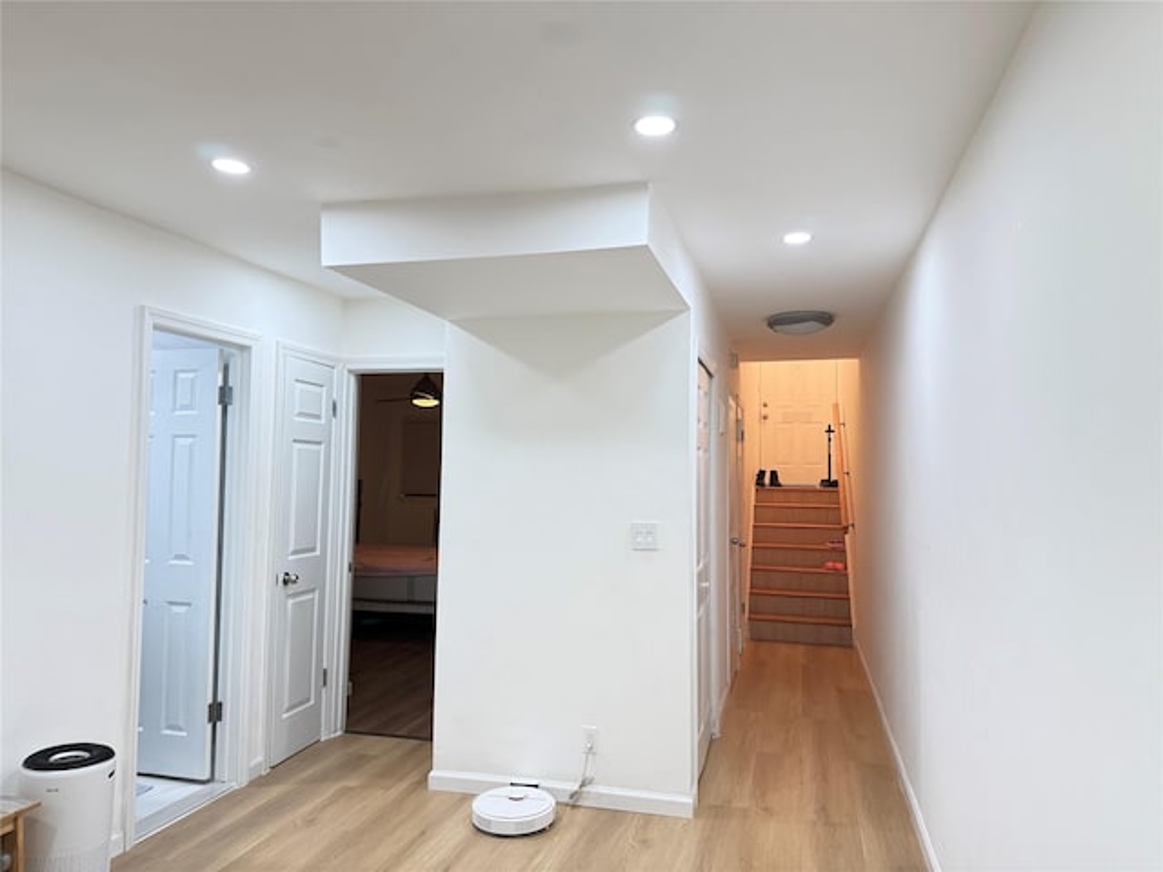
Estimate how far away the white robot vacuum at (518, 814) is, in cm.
317.0
